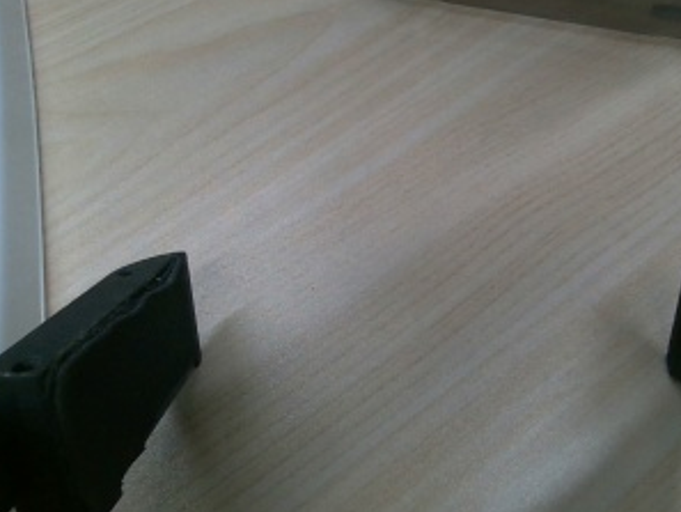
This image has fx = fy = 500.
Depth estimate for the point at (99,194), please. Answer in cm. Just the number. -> 12.1
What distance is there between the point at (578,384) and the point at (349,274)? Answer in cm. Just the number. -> 5.0
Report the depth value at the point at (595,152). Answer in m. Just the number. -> 0.113
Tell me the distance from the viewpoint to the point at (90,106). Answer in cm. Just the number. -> 13.3
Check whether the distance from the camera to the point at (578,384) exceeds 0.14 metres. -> Nope.
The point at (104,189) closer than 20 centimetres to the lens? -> Yep.
